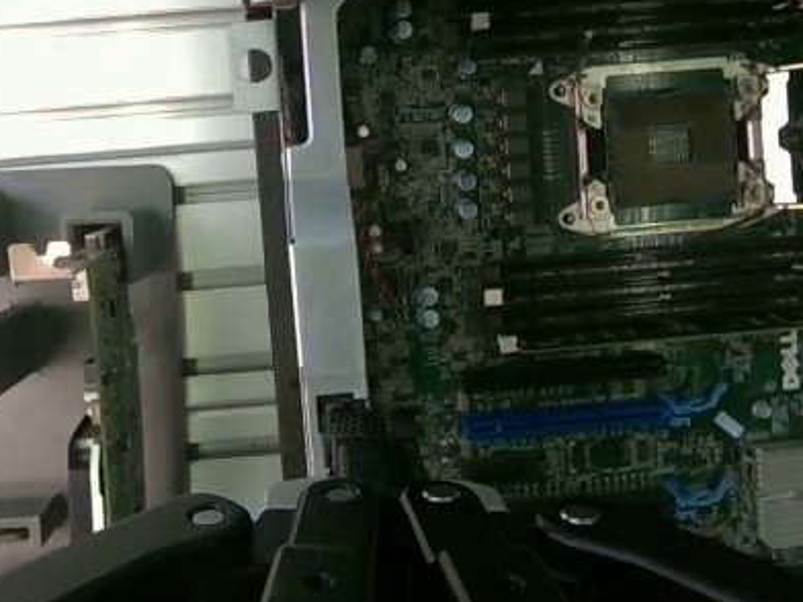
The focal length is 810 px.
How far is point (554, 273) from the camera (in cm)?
35.1
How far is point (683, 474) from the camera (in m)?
0.358
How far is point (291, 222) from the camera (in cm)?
20.7
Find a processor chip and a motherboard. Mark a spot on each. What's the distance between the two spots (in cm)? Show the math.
Processor chip: at (672, 154), depth ≈ 35.2 cm
Motherboard: at (668, 195), depth ≈ 35.2 cm
Offset in the image plane ≈ 1.8 cm
Depth offset = 35.2 - 35.2 = 0.0 cm
Distance = √(offset in the image plane² + depth offset²) = √(1.8² + 0.0²) = 1.8 cm
